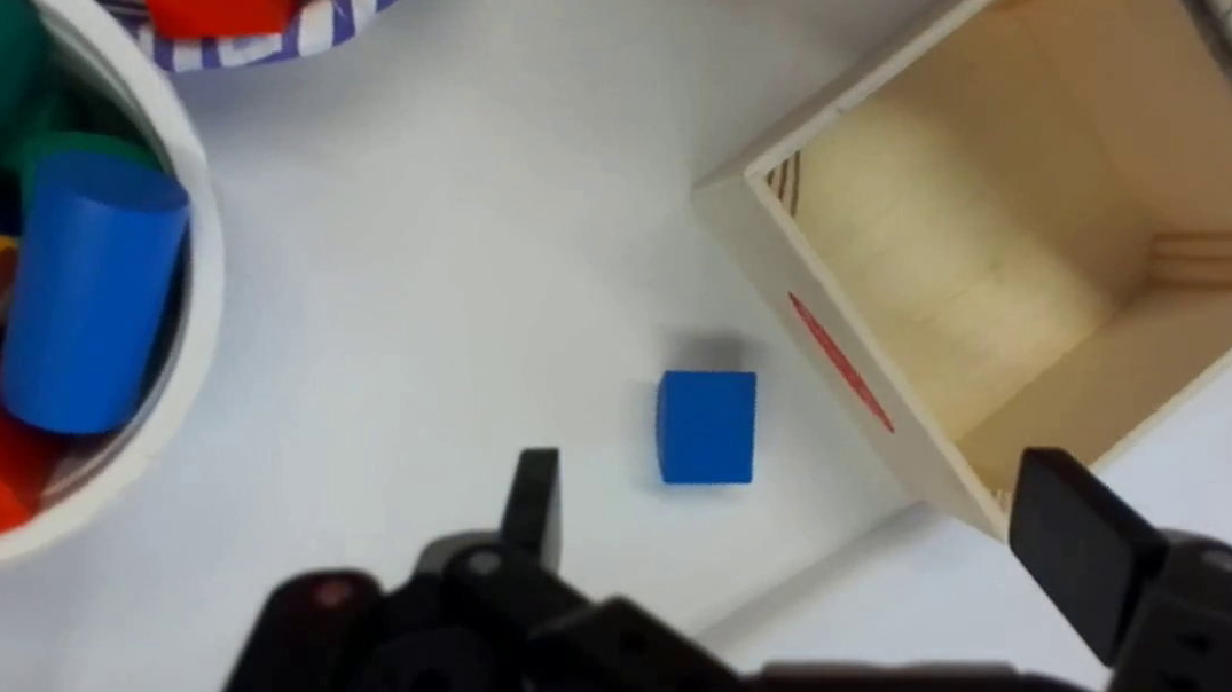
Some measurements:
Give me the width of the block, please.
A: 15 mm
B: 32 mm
B: 32 mm
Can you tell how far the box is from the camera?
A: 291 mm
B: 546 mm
A: 291 mm
